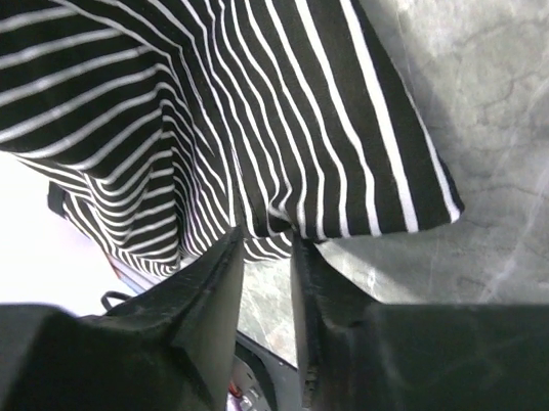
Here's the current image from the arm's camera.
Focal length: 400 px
If I drew a straight line from the surface at column 174, row 11 to the cloth near column 201, row 78, how long would it be? Write "unknown" for anything that's not in the picture. 0.025 m
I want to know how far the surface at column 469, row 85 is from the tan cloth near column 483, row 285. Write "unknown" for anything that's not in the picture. unknown
